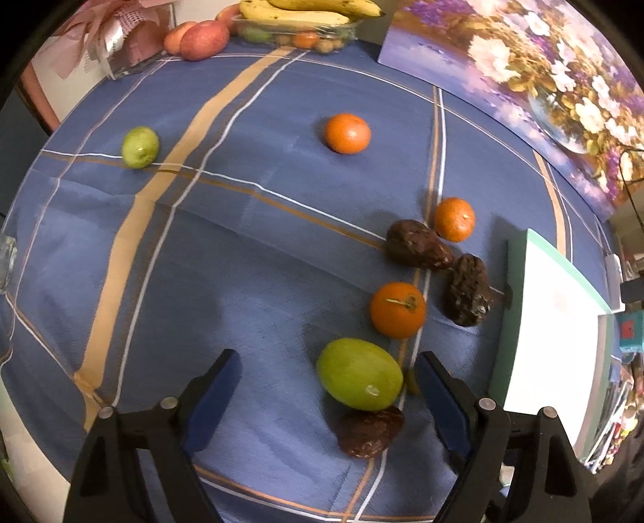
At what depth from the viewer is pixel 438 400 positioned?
82mm

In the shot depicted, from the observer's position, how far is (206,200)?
0.164 m

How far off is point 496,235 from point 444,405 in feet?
0.620

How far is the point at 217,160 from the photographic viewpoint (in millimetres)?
173

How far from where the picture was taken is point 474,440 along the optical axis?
0.179 feet

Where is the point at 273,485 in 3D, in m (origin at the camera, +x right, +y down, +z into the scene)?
(-0.035, 0.138, 0.123)

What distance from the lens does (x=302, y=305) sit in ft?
0.513

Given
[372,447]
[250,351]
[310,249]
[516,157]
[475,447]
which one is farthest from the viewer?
[516,157]

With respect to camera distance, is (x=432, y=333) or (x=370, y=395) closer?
(x=370, y=395)

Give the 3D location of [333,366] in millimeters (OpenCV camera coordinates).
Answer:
(4, 44, 124)

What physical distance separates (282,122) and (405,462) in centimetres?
29.7

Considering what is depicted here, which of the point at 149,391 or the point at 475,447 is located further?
the point at 149,391

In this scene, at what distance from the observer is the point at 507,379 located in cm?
13.6

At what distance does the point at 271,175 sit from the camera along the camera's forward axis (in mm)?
175

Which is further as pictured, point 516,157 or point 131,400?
point 516,157

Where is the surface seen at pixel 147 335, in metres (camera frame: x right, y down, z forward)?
(-0.124, 0.037, 0.137)

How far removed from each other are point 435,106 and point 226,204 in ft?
0.897

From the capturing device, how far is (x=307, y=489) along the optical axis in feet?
0.411

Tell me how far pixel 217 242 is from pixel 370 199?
11.7 cm

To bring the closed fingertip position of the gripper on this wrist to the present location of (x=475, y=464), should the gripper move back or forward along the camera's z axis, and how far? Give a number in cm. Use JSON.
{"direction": "back", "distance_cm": 8.8}

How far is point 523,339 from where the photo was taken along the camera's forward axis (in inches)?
6.77

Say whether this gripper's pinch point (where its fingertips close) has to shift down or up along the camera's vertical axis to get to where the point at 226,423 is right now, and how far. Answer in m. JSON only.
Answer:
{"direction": "down", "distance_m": 0.056}

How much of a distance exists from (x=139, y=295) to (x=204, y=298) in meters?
0.055

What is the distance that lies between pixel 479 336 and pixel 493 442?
0.469 feet

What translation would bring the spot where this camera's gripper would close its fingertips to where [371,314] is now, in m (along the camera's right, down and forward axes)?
(0.028, -0.015, 0.017)

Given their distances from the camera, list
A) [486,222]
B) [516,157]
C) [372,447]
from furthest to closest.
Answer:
[516,157] > [486,222] > [372,447]

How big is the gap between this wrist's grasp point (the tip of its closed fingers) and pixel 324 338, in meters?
0.023
